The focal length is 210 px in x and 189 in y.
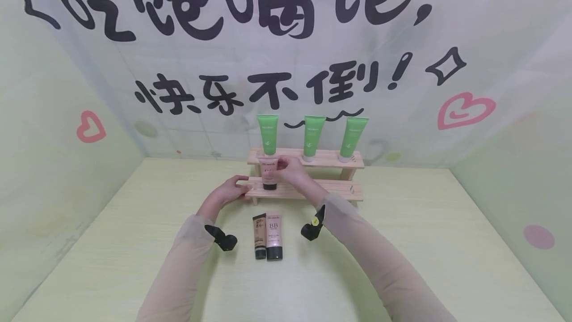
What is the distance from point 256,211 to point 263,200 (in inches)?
1.67

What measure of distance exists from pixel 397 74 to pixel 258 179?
422 mm

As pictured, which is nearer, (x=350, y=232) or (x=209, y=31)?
(x=350, y=232)

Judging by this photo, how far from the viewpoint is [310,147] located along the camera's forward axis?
485 millimetres

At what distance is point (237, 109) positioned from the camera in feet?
1.675

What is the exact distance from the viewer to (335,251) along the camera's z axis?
17.94 inches

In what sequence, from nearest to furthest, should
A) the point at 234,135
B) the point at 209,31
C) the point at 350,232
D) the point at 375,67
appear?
1. the point at 350,232
2. the point at 209,31
3. the point at 375,67
4. the point at 234,135

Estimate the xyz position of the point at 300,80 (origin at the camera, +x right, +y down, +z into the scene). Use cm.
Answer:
(2.9, -18.7, 44.0)

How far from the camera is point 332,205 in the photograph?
0.356 metres

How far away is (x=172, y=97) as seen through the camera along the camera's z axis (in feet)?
1.612

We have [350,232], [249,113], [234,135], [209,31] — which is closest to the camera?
[350,232]

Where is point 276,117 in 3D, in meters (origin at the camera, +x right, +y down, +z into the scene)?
(-0.024, -0.103, 0.452)

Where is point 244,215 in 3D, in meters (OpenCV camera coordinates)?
(-0.108, 0.156, 0.529)

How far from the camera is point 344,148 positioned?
1.602 feet

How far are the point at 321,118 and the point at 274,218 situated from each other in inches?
11.18

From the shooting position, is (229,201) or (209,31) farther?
(229,201)

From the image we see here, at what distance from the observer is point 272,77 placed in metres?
0.438

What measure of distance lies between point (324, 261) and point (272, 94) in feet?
1.381

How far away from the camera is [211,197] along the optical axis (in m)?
0.430

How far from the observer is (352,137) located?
465mm

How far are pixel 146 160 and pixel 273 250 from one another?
0.517 metres

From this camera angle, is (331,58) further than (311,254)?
No

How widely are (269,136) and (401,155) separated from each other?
1.324 feet
